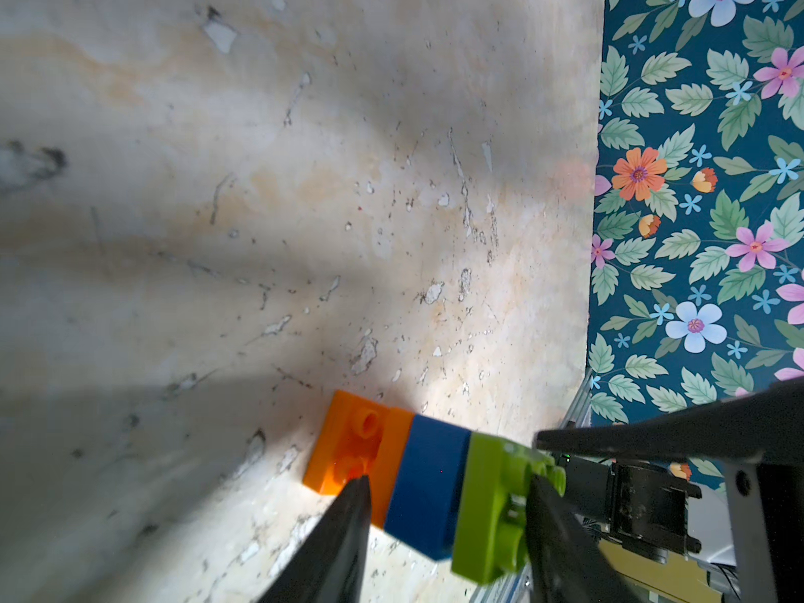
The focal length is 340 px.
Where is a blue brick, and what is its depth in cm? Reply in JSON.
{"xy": [423, 513], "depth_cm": 9.4}
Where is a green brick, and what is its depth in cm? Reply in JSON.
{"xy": [490, 553], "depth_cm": 8.5}
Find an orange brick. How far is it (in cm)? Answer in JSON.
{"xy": [362, 441], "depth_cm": 11.6}
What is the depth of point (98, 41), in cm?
6.8
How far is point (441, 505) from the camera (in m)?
0.092
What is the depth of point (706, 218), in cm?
59.2
